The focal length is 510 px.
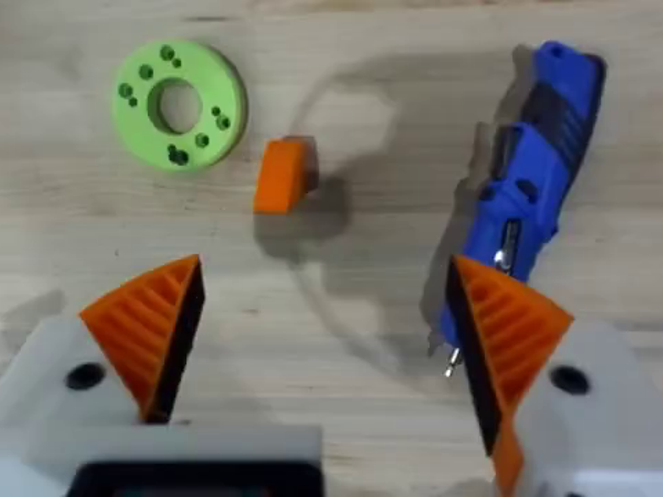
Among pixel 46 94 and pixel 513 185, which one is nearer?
pixel 513 185

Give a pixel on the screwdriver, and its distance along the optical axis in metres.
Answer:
(529,164), 0.313 metres

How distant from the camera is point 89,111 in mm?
355

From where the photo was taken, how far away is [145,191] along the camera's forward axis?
36.6 centimetres

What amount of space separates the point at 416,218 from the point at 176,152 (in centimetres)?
17.3

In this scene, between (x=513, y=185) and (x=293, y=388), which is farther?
(x=293, y=388)

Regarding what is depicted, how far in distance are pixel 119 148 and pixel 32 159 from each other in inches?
2.67

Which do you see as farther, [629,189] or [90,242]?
[90,242]

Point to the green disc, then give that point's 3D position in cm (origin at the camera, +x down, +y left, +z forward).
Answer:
[180,106], at (-9.9, 10.6, 35.0)

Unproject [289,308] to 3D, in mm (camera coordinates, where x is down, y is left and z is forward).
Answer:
(45, 32, 380)

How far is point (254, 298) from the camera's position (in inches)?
14.95

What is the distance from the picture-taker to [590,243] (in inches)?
14.11

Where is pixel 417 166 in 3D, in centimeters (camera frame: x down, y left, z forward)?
(-5.7, -6.0, 35.3)

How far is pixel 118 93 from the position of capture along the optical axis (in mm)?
331

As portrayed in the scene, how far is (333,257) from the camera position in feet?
1.213

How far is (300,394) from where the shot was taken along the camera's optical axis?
0.395 m

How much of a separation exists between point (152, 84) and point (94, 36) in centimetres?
6.3

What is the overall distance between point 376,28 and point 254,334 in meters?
0.236

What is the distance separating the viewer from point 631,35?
0.329 m
